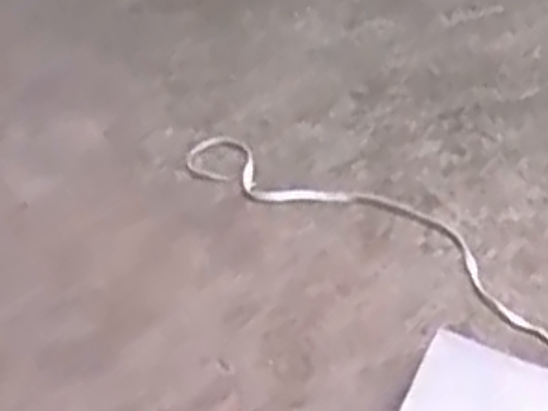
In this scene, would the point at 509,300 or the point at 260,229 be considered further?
the point at 260,229

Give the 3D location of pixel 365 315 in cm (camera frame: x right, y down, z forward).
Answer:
(8.2, 9.8, 103.2)

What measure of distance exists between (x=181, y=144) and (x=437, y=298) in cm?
33.6

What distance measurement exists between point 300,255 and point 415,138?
0.640ft

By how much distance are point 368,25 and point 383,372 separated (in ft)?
1.684

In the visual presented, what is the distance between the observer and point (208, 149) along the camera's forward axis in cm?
119.1

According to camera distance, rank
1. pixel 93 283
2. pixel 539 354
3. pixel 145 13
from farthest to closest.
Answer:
pixel 145 13, pixel 93 283, pixel 539 354

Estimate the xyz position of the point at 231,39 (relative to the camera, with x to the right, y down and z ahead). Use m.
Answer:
(-0.049, -0.191, 1.331)

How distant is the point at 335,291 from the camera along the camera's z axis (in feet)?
3.451

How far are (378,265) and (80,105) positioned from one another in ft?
1.440

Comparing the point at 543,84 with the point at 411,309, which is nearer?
the point at 411,309

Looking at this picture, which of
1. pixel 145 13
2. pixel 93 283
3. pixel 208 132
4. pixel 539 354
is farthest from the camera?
pixel 145 13

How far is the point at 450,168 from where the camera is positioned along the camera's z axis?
115.4cm

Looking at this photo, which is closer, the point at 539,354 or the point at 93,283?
the point at 539,354

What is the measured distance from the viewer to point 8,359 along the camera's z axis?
102.6 centimetres

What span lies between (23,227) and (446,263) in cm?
47.9

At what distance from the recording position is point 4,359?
102.7 cm

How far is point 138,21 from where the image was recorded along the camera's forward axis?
135.0 centimetres

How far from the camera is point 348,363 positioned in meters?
0.987

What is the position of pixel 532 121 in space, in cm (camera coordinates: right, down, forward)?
(27.0, -8.7, 119.2)

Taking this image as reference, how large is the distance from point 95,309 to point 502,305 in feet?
1.215

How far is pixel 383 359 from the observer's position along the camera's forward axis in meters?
0.983

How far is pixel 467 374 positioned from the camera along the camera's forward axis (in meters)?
0.907
